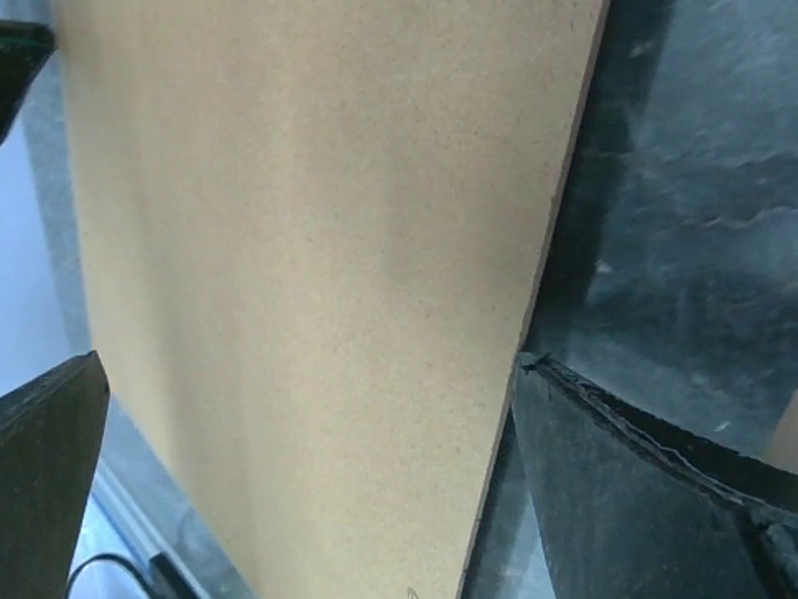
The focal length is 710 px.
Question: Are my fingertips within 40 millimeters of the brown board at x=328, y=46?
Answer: No.

